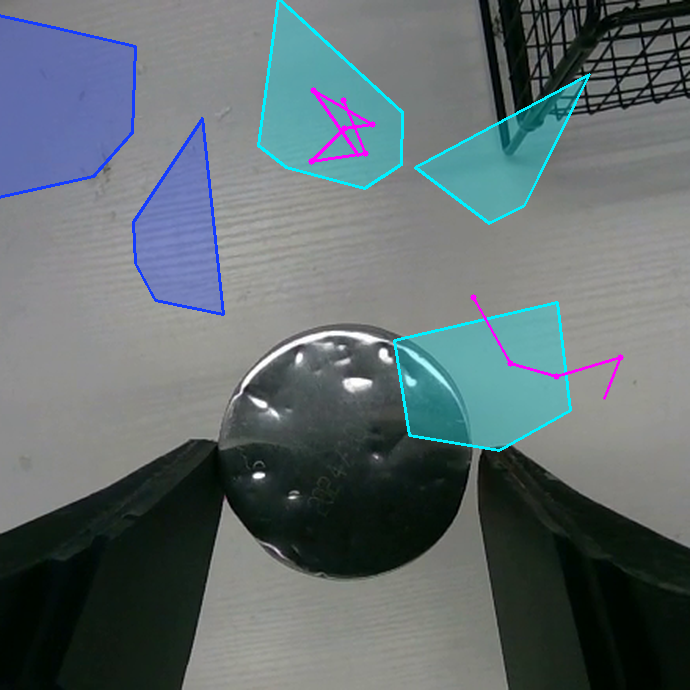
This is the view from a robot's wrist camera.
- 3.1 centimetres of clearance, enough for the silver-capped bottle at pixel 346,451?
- no
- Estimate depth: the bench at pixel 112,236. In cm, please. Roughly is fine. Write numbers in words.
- twenty-eight centimetres
